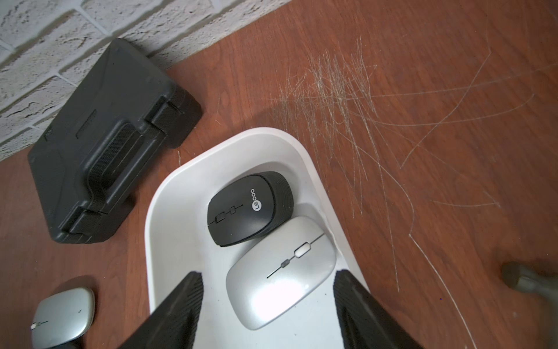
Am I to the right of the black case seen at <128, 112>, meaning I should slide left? yes
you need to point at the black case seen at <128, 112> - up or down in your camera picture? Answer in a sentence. In the gripper's camera frame, the direction toward the black case seen at <128, 112> is up.
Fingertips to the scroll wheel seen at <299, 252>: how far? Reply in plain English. Distance from the fingertips to the scroll wheel seen at <299, 252>: 3 inches.
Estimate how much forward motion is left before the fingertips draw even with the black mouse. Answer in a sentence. Measured along the approach axis, the fingertips are short of the black mouse by 4 inches.
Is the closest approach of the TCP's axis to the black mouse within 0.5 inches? no
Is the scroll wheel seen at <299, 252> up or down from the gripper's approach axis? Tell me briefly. Go down.
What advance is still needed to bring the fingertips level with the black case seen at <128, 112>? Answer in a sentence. The axial distance from the jaws to the black case seen at <128, 112> is 7 inches.
